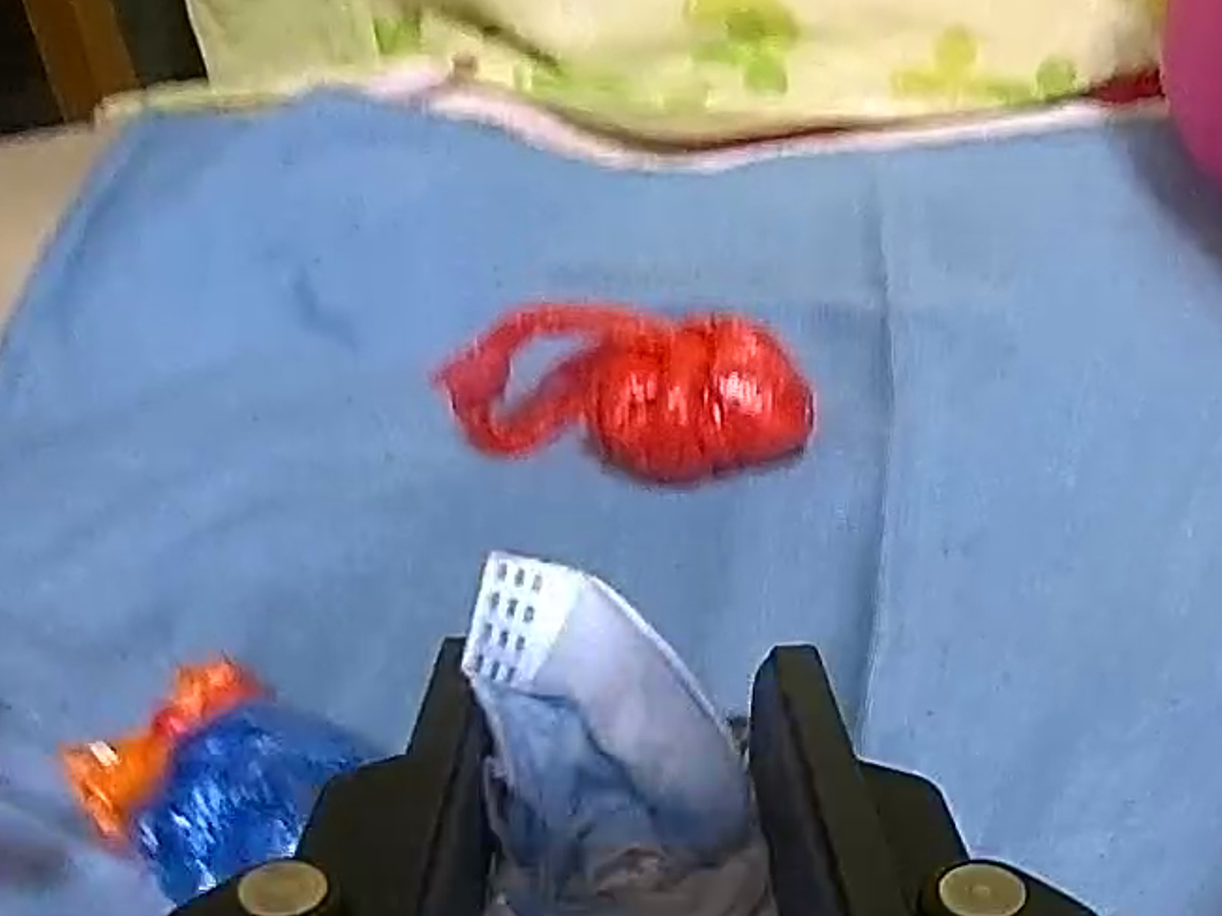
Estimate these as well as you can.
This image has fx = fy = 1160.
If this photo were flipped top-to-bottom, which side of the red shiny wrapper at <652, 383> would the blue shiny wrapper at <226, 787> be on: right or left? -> left
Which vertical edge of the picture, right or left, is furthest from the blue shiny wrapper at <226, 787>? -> right
